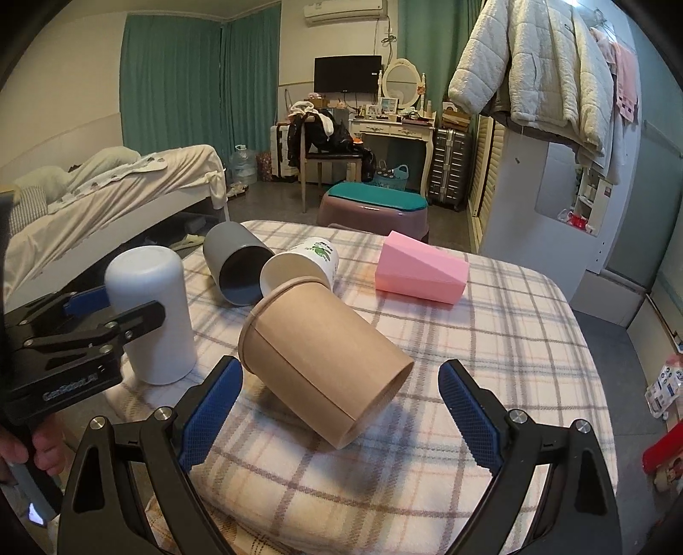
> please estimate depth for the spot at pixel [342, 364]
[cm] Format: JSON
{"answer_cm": 13.3}
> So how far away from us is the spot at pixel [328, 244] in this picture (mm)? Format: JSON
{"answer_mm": 289}
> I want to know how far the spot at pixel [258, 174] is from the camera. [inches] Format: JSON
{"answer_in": 108.2}
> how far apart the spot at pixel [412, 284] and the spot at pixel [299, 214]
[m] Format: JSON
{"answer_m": 1.770}
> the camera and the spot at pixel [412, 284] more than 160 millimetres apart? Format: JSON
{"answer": true}
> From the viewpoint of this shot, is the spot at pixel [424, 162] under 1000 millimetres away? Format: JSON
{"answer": false}
